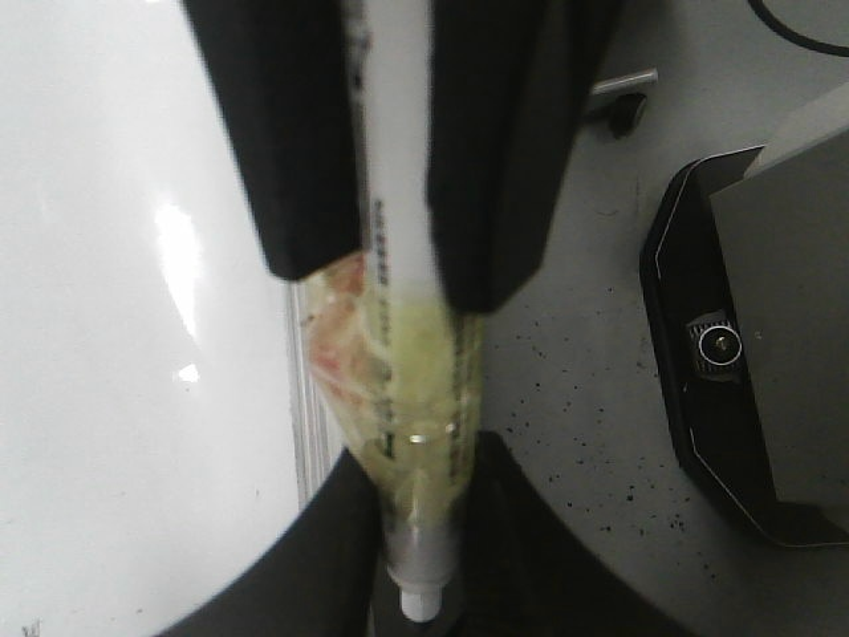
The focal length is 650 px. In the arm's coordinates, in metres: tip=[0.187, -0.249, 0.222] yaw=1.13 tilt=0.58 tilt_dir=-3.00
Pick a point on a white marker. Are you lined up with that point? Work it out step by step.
White marker: at (397, 199)
Where the gripper would land: (423, 478)
Gap right in the image ≈ 0.010 m (measured parallel to the ground, though from here the point appears left of the landing spot)
Gap up in the image ≈ 0.039 m
Image right, in the arm's axes = (cos(yaw), sin(yaw)) = (cos(1.13), sin(1.13)) = (0.427, 0.904)
Image up, in the arm's axes = (-sin(yaw), cos(yaw)) = (-0.904, 0.427)
Move = gap right * image right + gap up * image up = 0.010 * (0.427, 0.904) + 0.039 * (-0.904, 0.427) = (-0.031, 0.026) m
Target = tip + move = (0.187, -0.249) + (-0.031, 0.026) = (0.156, -0.223) m
Length of the move = sqrt((-0.031)^2 + 0.026^2) = 0.040 m
Lined up (within 0.02 m)? 0.040 >= 0.02, so no
